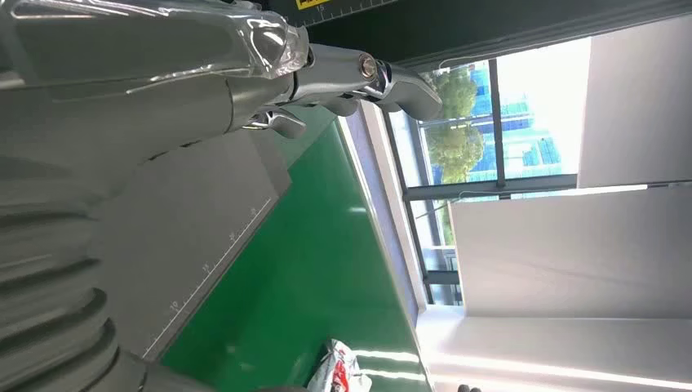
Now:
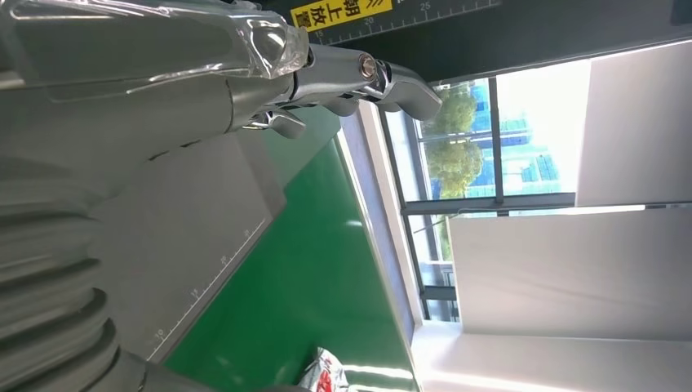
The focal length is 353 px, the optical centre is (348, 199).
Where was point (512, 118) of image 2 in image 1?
[513, 101]
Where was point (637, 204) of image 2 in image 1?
[639, 184]
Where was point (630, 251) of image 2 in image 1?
[632, 231]
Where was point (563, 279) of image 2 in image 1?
[565, 261]
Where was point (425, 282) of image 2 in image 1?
[428, 267]
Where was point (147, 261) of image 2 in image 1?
[158, 246]
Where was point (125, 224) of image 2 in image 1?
[135, 210]
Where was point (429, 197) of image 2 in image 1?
[431, 182]
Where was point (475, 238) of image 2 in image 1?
[477, 222]
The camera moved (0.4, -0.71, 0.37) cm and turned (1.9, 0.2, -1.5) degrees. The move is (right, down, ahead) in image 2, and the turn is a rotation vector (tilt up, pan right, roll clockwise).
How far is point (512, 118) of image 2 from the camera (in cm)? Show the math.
Match in image 1: (513, 101)
Lens distortion: small
With the camera's turn undone = (513, 101) rotated by (-1.9, -0.2, 1.5) degrees = (512, 118)
Parallax in x = 512 − 512 = 0 px, too small to triangulate
Depth ≈ 246.6 cm
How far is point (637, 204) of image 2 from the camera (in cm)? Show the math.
Match in image 1: (639, 184)
Lens distortion: small
With the camera's turn undone = (639, 184) rotated by (-1.9, -0.2, 1.5) degrees = (637, 203)
Parallax in y = 203 − 204 = -1 px, too small to triangulate
Depth ≈ 219.1 cm
